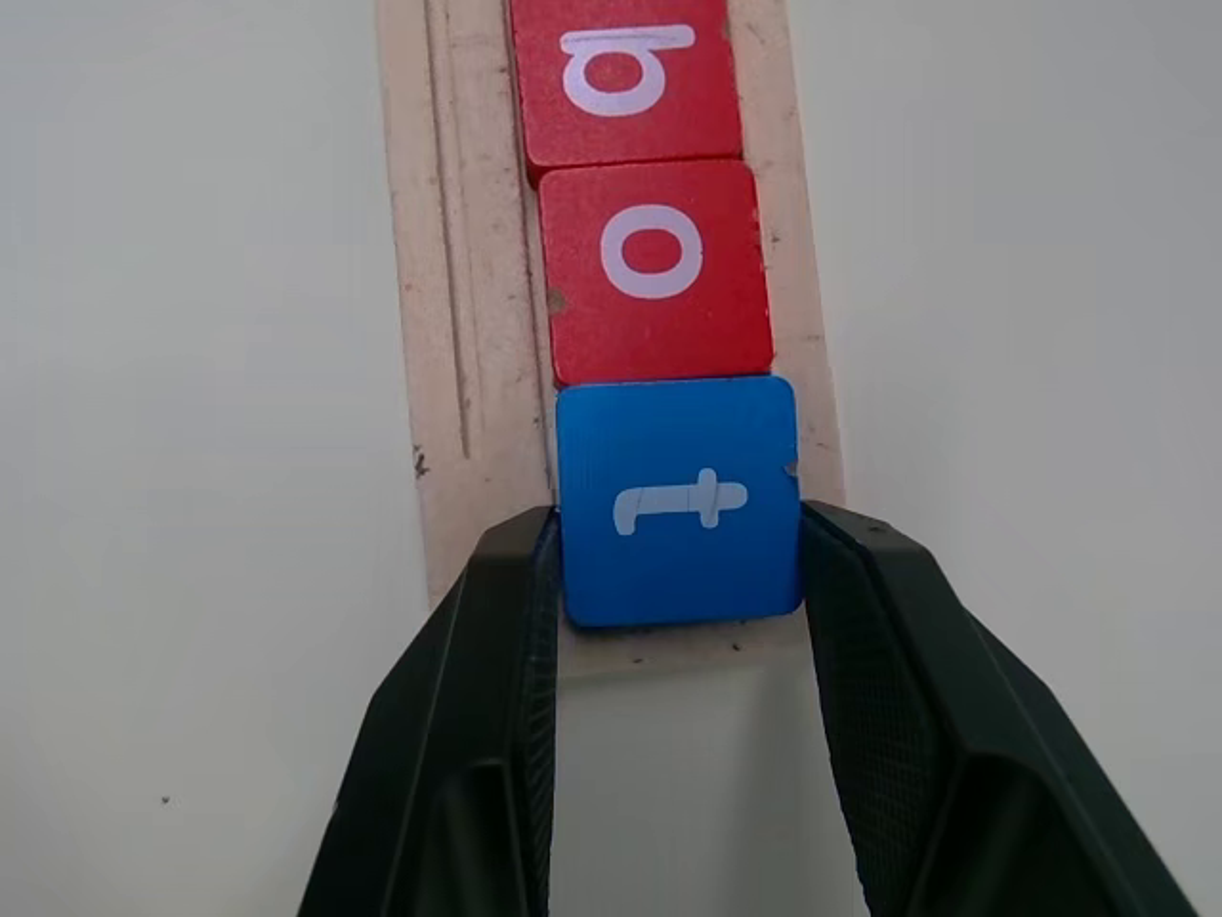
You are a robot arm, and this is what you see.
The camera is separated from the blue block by 9.5 cm.
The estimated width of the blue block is 3.0 cm.
